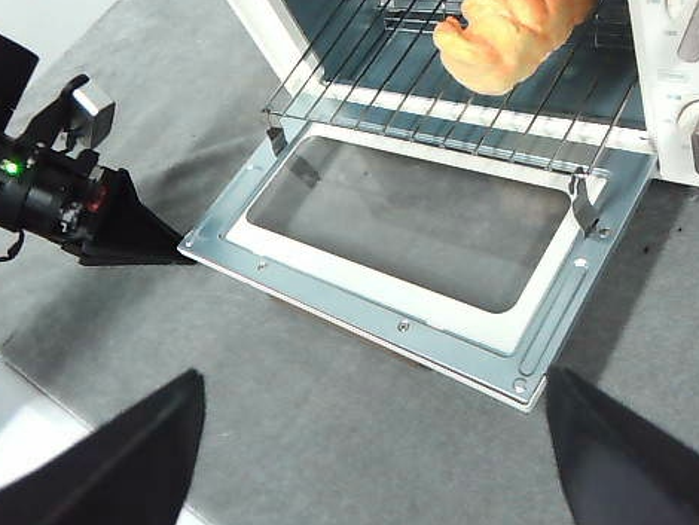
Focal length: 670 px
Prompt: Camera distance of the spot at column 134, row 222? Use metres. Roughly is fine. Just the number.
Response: 0.49

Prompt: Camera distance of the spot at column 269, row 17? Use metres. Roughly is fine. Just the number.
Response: 0.48

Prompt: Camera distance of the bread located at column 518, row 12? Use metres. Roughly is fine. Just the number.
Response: 0.37

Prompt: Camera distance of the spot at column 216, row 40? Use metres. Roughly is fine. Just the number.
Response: 0.73

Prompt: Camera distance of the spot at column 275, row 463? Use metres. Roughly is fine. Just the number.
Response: 0.42

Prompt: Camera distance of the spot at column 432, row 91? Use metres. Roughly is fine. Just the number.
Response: 0.48

